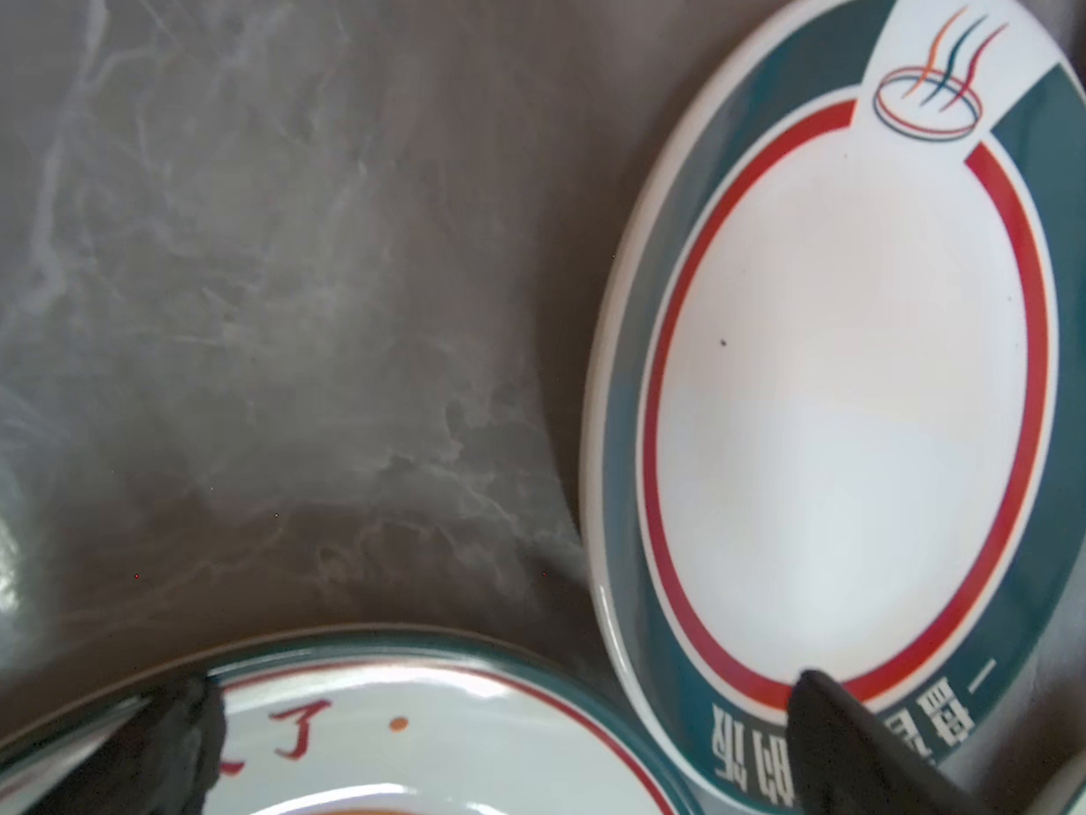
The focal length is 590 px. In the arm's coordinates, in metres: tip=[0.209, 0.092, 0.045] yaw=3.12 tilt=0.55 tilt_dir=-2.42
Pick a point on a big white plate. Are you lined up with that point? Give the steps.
Big white plate: at (431, 774)
Going straight down, the gripper lands at: (451, 647)
Gap right in the picture ≈ -0.003 m
Gap up in the picture ≈ -0.024 m
Picture right, in the arm's axes = (cos(yaw), sin(yaw)) = (cos(3.12), sin(3.12)) = (-1.000, 0.022)
Picture up, in the arm's axes = (-sin(yaw), cos(yaw)) = (-0.022, -1.000)
Move = gap right · picture right + gap up · picture up = -0.003 · (-1.000, 0.022) + (-0.024) · (-0.022, -1.000) = (0.004, 0.024) m
Goal = tip + move = (0.209, 0.092) + (0.004, 0.024) = (0.213, 0.116) m
Length of the move = √(0.004² + 0.024²) = 0.024 m
Lined up (within 0.02 m)? 0.024 ≥ 0.02, so no
